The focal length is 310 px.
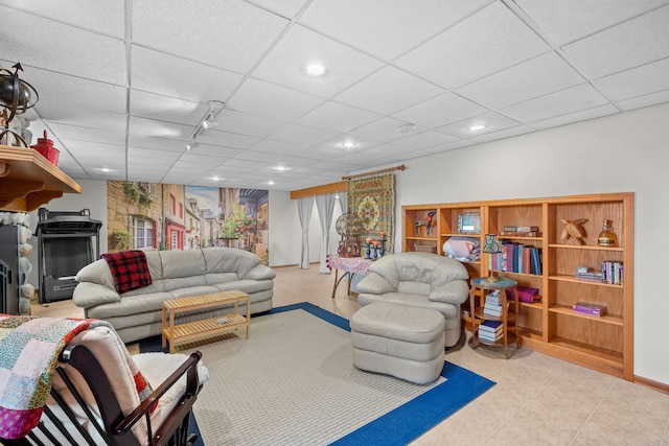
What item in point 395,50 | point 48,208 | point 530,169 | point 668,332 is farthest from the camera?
point 48,208

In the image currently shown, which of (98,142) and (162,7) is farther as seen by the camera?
(98,142)

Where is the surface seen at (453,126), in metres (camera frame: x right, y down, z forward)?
(1.19, -0.97, 3.10)

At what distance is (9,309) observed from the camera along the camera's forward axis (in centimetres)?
275

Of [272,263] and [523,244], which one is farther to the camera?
[272,263]

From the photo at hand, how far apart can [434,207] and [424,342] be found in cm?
223

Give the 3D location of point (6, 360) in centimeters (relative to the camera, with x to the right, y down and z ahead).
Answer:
(-87, 36, 82)

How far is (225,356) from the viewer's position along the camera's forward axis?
10.0ft

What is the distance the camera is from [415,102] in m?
2.50

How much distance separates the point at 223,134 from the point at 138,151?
62.0 inches

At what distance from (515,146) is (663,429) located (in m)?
2.64

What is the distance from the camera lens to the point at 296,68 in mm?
1939

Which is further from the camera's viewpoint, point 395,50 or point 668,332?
point 668,332

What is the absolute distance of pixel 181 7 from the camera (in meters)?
1.38

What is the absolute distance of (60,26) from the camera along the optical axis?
1500 mm

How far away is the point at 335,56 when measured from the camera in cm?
181

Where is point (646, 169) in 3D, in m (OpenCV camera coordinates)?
(2.61, -0.45, 2.58)

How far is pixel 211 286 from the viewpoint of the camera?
420 cm

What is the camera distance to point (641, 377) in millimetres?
2594

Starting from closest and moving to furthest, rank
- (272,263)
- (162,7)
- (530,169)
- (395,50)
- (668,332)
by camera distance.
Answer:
(162,7) → (395,50) → (668,332) → (530,169) → (272,263)

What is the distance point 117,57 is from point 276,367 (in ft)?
8.58

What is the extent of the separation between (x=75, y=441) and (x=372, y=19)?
6.91 ft

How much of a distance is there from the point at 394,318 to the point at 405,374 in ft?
1.48
